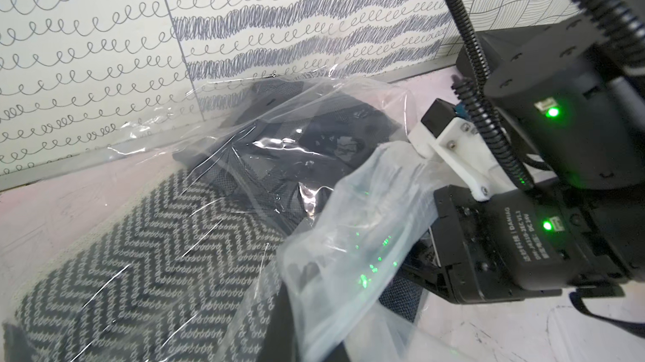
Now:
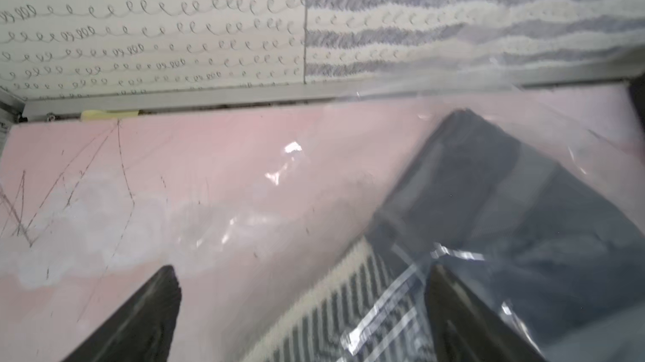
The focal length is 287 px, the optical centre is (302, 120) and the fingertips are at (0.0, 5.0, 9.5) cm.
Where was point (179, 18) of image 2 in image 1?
[57, 69]
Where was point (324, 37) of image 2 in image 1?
[205, 67]
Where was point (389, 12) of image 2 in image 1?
[251, 35]
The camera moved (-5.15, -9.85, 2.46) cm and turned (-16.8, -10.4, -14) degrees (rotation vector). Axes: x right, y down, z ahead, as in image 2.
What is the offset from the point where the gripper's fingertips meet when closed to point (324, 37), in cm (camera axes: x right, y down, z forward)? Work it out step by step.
In image 1: (205, 67)
Lens distortion: small
With the camera's turn undone = (205, 67) rotated by (16.8, 10.4, 14) degrees = (280, -41)
Parallax in y = -41 - 37 = -78 px
Pixels from centre = -41 - 120 = -161 px
Depth = (focal length * move down - pixels from centre * move ahead) / parallax = (287 * (-9.85) - (-161) * 2.46) / (-78) = (-2826.95 - (-396.06)) / (-78) = -2430.89 / (-78) = 31.2 cm
Right of the camera ≈ 2.4 cm
Down from the camera ≈ -8.5 cm
Offset = (right, down, depth) - fingertips = (2.4, -8.5, 31.2) - (0.0, 5.0, 9.5) = (2.4, -13.5, 21.7) cm
Would closing now pinch that exact spot? no
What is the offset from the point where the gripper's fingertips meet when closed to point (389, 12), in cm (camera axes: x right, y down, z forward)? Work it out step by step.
In image 1: (251, 35)
Lens distortion: small
With the camera's turn undone = (251, 35) rotated by (16.8, 10.4, 14) degrees = (336, -72)
Parallax in y = -72 - 12 = -84 px
Pixels from centre = -72 - 120 = -192 px
Depth = (focal length * move down - pixels from centre * move ahead) / parallax = (287 * (-9.85) - (-192) * 2.46) / (-84) = (-2826.95 - (-472.32)) / (-84) = -2354.63 / (-84) = 28.0 cm
Right of the camera ≈ 8.5 cm
Down from the camera ≈ -9.9 cm
Offset = (right, down, depth) - fingertips = (8.5, -9.9, 28.0) - (0.0, 5.0, 9.5) = (8.5, -14.9, 18.5) cm
Would closing now pinch that exact spot? no
